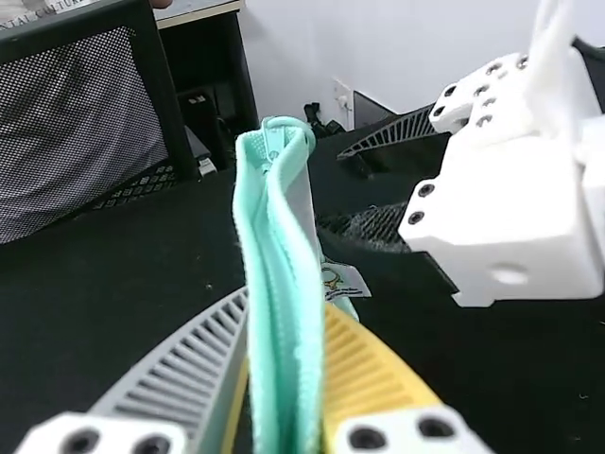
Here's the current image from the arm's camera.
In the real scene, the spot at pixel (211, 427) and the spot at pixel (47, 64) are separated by 64 cm, point to point.
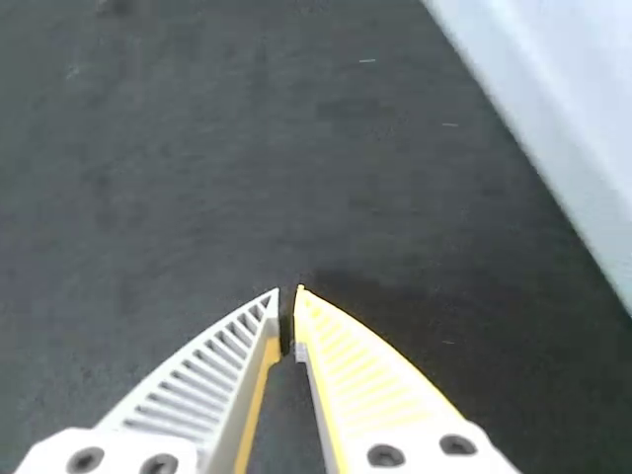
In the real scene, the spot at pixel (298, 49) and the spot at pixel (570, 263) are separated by 12 cm, point to point.
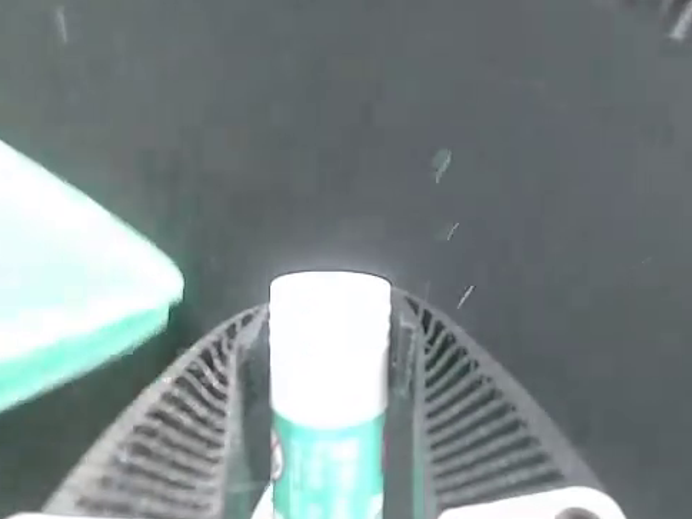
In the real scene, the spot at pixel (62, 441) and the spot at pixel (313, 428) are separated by 17 cm, point to point.
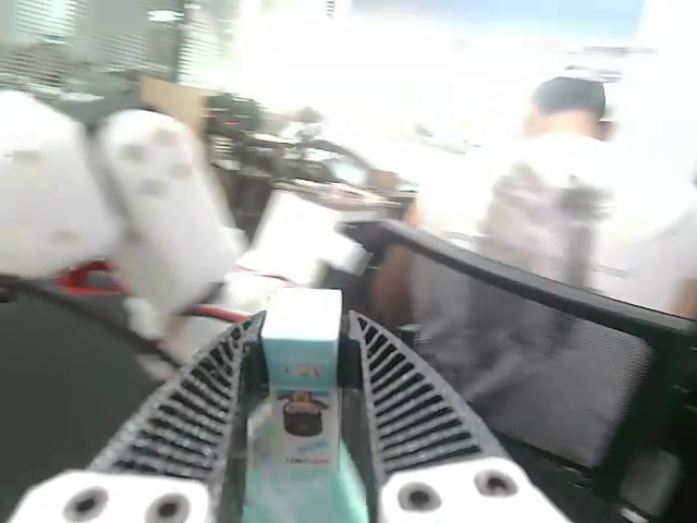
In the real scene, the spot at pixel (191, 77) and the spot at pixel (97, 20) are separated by 59 cm, point to point.
